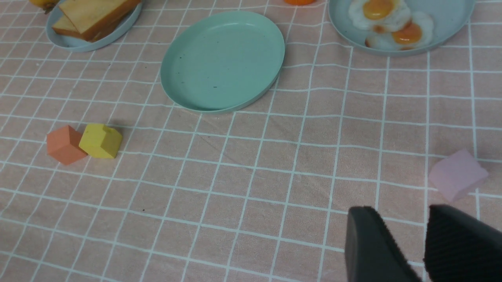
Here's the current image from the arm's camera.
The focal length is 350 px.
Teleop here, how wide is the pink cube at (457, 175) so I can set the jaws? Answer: Just about 1.8 in.
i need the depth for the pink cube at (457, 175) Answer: 13.4 in from the camera.
